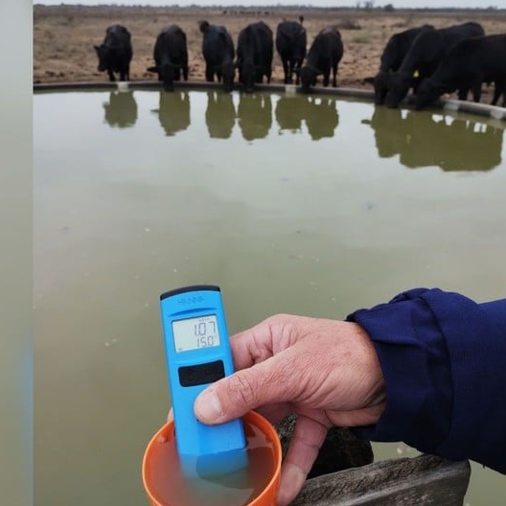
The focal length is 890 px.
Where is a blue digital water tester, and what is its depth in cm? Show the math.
Position in the image: (198, 372)
Edge pixels: (189, 286), (212, 473)
Apparent span = sqrt((212 - 189)^2 + (473 - 286)^2) = 188 px
True span: about 13.0 cm
Distance from the camera = focal length * true span / apparent span = 890 * 13.0 / 188 = 61.5 cm
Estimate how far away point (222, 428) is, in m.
0.602
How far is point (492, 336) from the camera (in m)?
0.614
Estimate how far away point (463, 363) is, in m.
0.610
